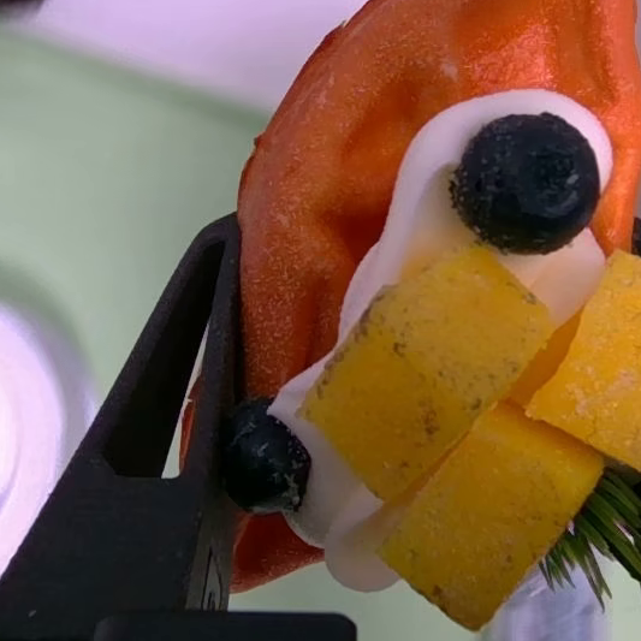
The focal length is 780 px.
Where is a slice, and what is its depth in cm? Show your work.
Pixel: (447, 336)
Opposite edges: (336, 449), (510, 275)
Size in the image = √((510 - 336)² + (449 - 275)²) = 246 px
Actual size ≈ 2.7 cm
Distance = focal length × actual size / size in the image = 780 × 2.7 / 246 = 8.6 cm
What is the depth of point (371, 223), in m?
0.109
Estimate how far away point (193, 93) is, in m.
0.300
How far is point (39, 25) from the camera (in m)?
0.314
